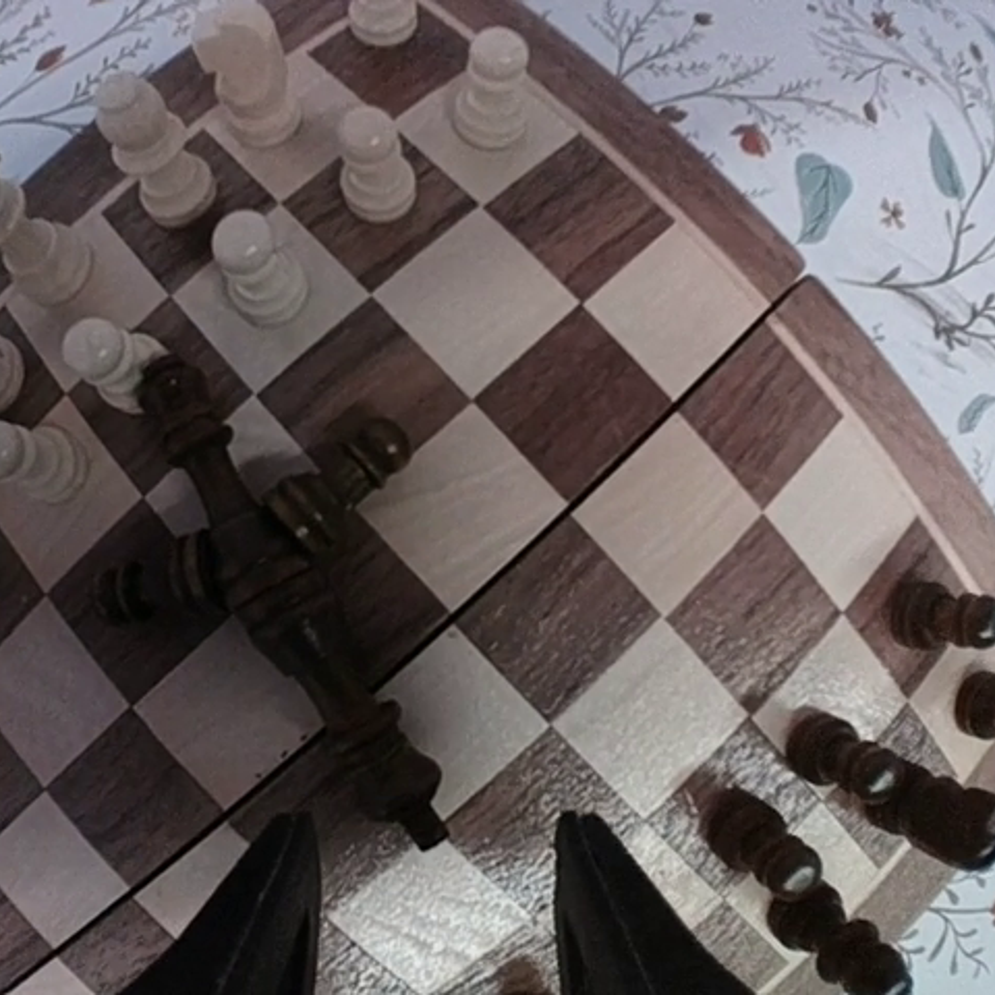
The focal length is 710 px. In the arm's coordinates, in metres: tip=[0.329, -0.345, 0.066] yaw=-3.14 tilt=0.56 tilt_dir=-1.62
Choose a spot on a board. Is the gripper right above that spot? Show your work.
Board: at (651, 527)
Spot straight below the gripper: (434, 797)
Error right in the image ≈ 0.043 m
Error up in the image ≈ 0.049 m
Image right, in the arm's axes = (cos(yaw), sin(yaw)) = (cos(-3.14), sin(-3.14)) = (-1.000, -0.002)
Image up, in the arm's axes = (-sin(yaw), cos(yaw)) = (0.002, -1.000)
Move = error right * image right + error up * image up = 0.043 * (-1.000, -0.002) + 0.049 * (0.002, -1.000) = (-0.043, -0.049) m
New position = tip + move = (0.329, -0.345) + (-0.043, -0.049) = (0.286, -0.394) m
Distance to move = sqrt((-0.043)^2 + (-0.049)^2) = 0.065 m
Lined up (within 0.02 m)? 0.065 >= 0.02, so no
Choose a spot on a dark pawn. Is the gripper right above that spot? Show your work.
Dark pawn: at (747, 834)
Spot straight below the gripper: (434, 797)
Error right in the image ≈ 0.062 m
Error up in the image ≈ -0.014 m
Image right, in the arm's axes = (cos(yaw), sin(yaw)) = (cos(-3.14), sin(-3.14)) = (-1.000, -0.002)
Image up, in the arm's axes = (-sin(yaw), cos(yaw)) = (0.002, -1.000)
Move = error right * image right + error up * image up = 0.062 * (-1.000, -0.002) + (-0.014) * (0.002, -1.000) = (-0.062, 0.014) m
New position = tip + move = (0.329, -0.345) + (-0.062, 0.014) = (0.267, -0.331) m
Distance to move = sqrt((-0.062)^2 + 0.014^2) = 0.064 m
Lined up (within 0.02 m)? 0.064 >= 0.02, so no
